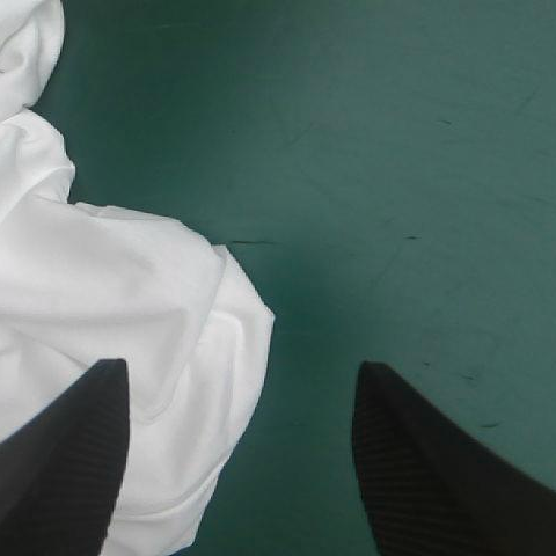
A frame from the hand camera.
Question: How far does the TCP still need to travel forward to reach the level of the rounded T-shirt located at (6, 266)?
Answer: roughly 139 millimeters

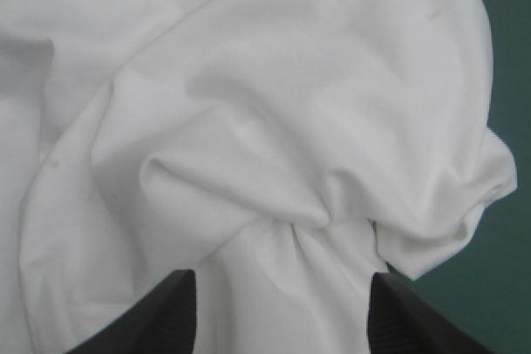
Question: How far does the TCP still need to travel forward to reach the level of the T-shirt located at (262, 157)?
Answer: roughly 108 millimeters

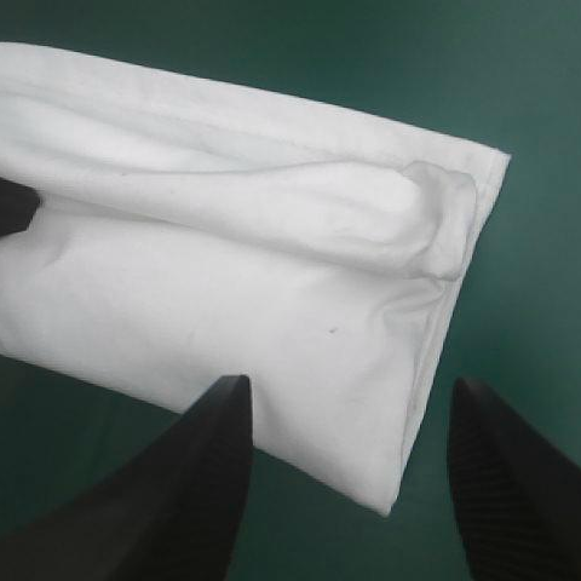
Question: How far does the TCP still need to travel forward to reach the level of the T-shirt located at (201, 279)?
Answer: roughly 129 millimeters

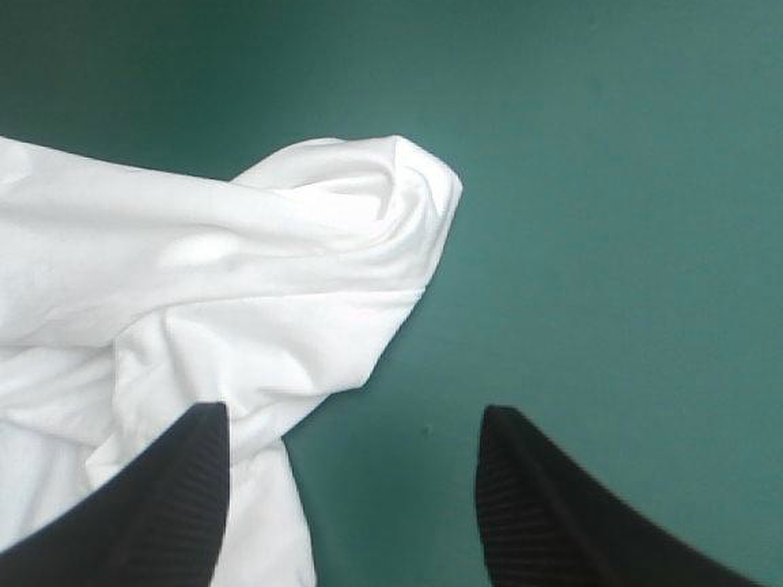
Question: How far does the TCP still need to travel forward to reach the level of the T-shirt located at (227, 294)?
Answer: roughly 186 millimeters

